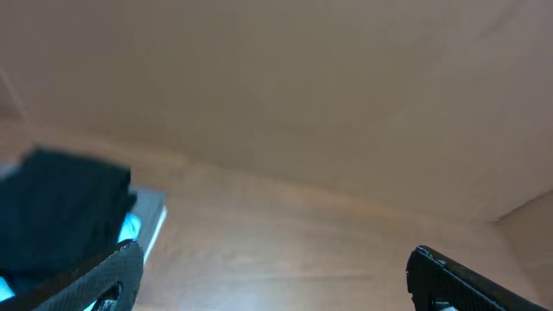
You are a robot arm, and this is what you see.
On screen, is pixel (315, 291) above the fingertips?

no

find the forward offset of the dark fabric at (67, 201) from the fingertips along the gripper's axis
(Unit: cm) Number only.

27.2

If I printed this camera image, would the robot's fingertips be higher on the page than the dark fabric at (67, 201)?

no

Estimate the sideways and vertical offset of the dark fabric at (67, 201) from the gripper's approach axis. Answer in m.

0.315 left, then 0.172 down

